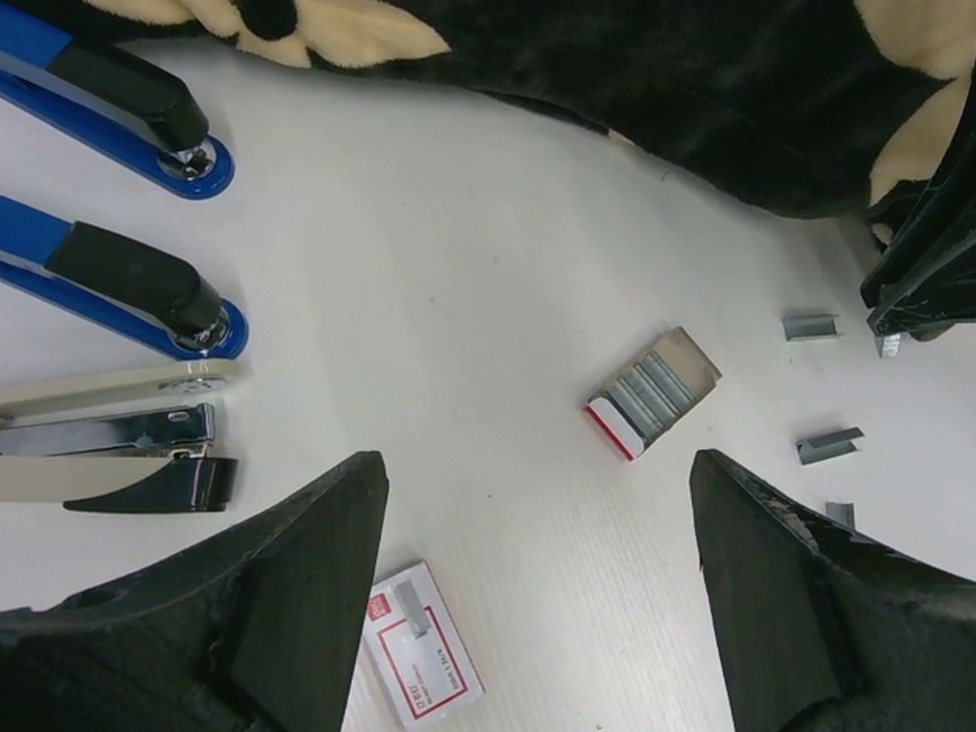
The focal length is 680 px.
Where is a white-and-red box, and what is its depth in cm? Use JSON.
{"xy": [413, 643], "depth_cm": 31.1}
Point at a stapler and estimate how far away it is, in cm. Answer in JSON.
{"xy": [78, 81], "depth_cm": 30.2}
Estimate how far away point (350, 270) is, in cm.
36.1
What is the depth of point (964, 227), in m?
0.24
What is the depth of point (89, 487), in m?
0.30
